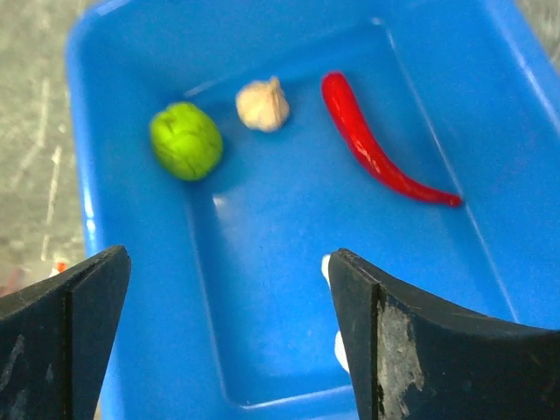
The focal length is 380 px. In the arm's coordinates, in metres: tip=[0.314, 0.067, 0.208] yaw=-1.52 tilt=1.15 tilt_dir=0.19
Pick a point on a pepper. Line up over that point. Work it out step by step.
Pepper: at (340, 101)
Where the gripper would land: (308, 285)
Offset right in the image ≈ 0.040 m
Offset up in the image ≈ 0.156 m
Image right, in the arm's axes = (cos(yaw), sin(yaw)) = (cos(-1.52), sin(-1.52)) = (0.051, -0.999)
Image up, in the arm's axes = (-sin(yaw), cos(yaw)) = (0.999, 0.051)
Move = offset right × image right + offset up × image up = 0.040 × (0.051, -0.999) + 0.156 × (0.999, 0.051) = (0.158, -0.032) m
Target = tip + move = (0.314, 0.067) + (0.158, -0.032) = (0.472, 0.035) m
Distance to move = √(0.158² + (-0.032)²) = 0.161 m
Lined up before the move (within 0.02 m)? 0.161 ≥ 0.02, so no
